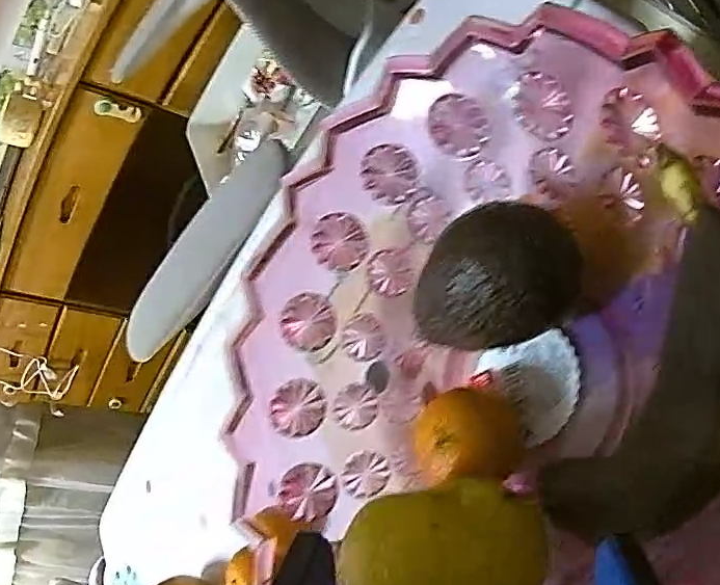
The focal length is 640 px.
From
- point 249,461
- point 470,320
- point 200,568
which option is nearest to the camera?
point 470,320

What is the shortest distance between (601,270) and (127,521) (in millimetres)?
522

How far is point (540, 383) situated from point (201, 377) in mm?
314

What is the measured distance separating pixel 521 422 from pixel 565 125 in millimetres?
120

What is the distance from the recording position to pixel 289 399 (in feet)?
1.031

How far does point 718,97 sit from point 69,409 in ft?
5.605

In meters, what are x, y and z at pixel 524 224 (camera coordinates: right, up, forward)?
(0.059, 0.025, 0.225)

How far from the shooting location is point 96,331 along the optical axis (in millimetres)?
1391

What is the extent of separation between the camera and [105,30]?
95.5 cm

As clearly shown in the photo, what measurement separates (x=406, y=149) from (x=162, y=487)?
0.382m

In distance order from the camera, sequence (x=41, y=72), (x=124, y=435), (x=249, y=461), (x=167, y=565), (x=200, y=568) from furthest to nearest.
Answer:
(x=124, y=435), (x=41, y=72), (x=167, y=565), (x=200, y=568), (x=249, y=461)

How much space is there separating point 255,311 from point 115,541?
0.419m

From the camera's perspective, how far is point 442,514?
184 millimetres

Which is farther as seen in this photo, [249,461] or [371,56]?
[371,56]

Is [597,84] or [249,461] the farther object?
[249,461]

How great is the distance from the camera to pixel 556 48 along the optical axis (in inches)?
8.40

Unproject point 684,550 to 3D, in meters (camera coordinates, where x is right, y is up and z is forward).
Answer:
(0.095, -0.076, 0.160)

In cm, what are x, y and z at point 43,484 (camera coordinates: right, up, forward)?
(-85.2, -46.5, 147.5)

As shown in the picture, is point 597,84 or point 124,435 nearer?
point 597,84

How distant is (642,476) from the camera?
164 millimetres

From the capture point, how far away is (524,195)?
268mm

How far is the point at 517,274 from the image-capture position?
0.735ft

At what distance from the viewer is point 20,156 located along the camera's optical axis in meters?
1.225
